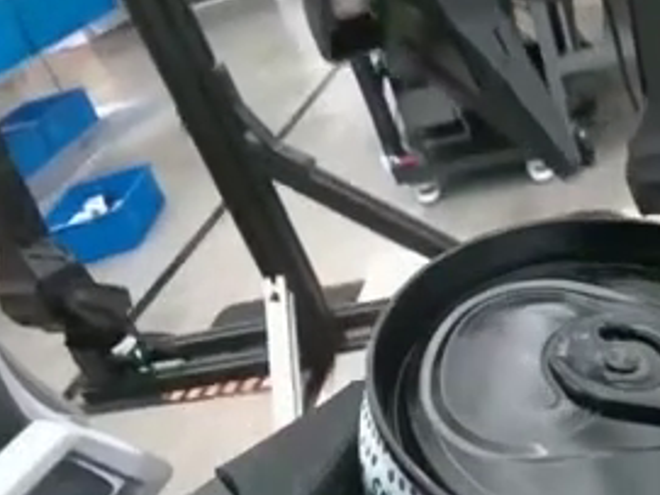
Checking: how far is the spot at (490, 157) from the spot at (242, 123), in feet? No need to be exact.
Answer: 8 ft.
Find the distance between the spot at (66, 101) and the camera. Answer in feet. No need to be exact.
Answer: 15 ft.
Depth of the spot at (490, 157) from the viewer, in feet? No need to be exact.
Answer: 9 ft.
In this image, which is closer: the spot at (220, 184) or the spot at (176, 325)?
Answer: The spot at (220, 184).
